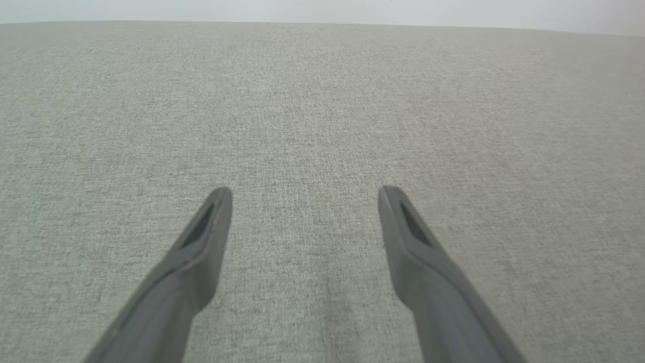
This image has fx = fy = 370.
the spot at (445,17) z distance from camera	0.587 meters.
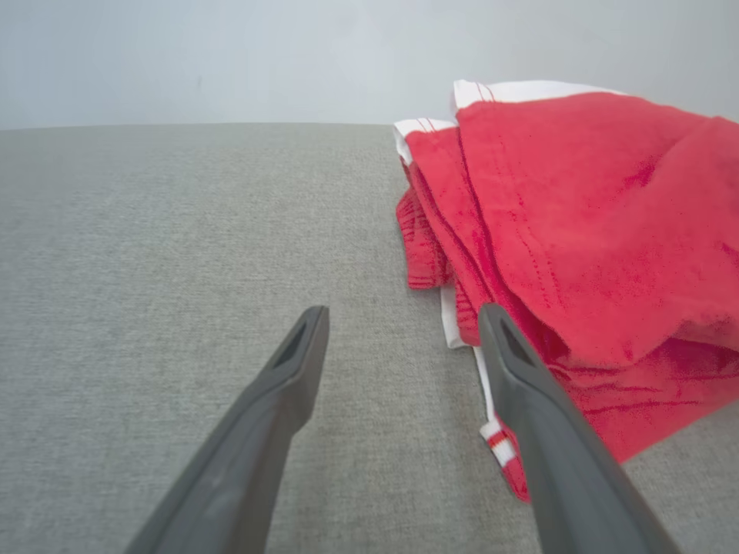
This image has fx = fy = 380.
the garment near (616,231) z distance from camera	0.131 meters.
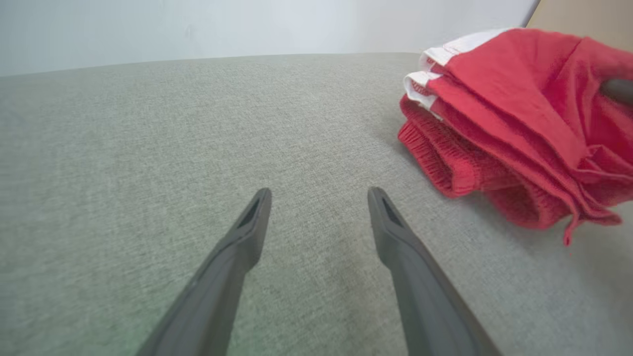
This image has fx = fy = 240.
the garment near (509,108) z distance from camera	0.133 meters.
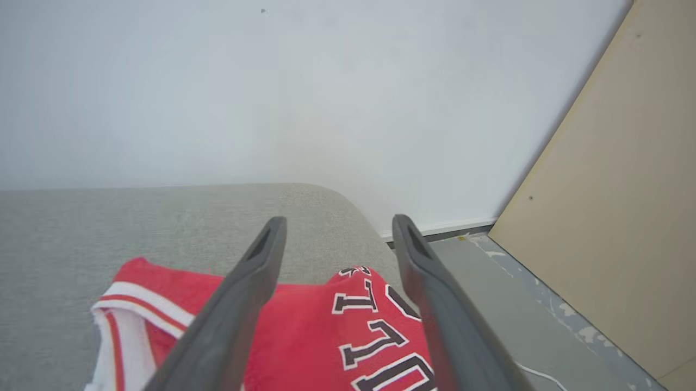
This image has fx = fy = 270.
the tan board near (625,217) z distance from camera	0.662 meters.
